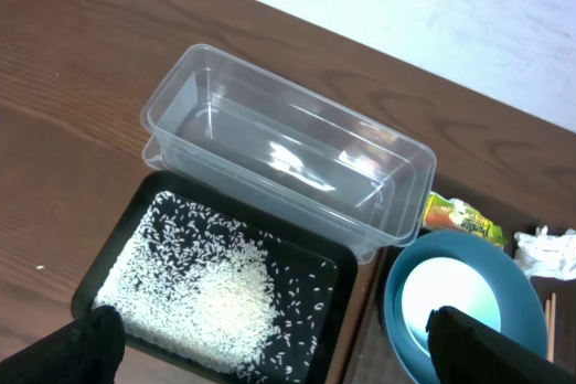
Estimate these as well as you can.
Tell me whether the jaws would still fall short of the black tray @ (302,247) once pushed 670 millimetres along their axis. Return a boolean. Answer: false
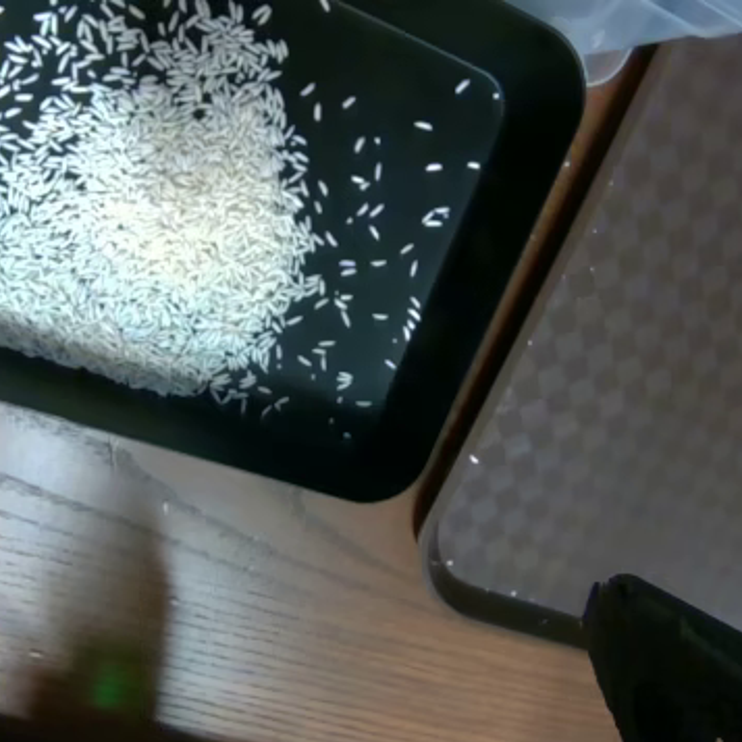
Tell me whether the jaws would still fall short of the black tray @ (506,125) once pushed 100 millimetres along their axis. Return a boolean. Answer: true
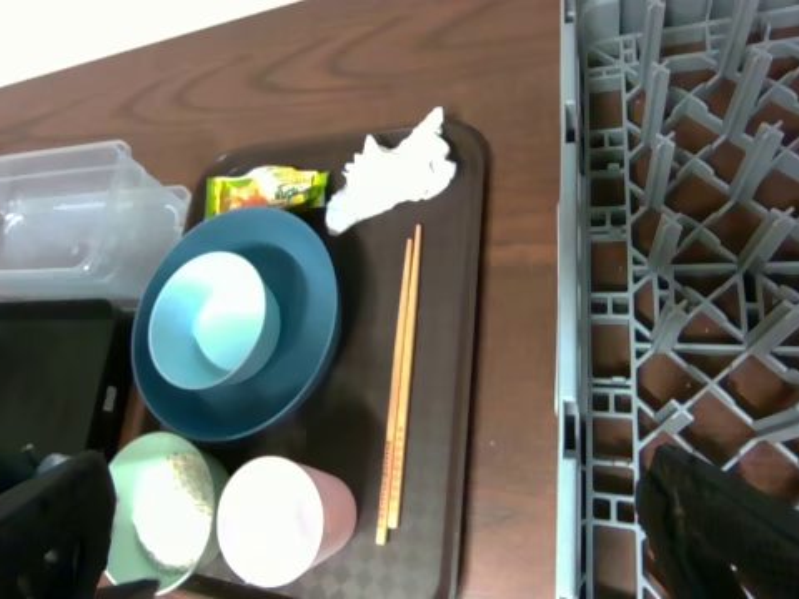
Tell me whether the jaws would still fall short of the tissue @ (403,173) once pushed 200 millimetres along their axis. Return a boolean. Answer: true
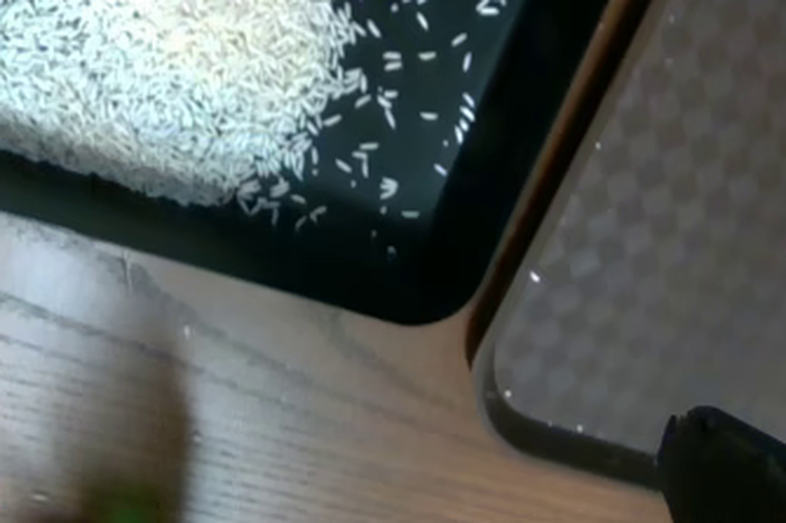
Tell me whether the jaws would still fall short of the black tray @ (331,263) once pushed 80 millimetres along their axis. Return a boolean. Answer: true
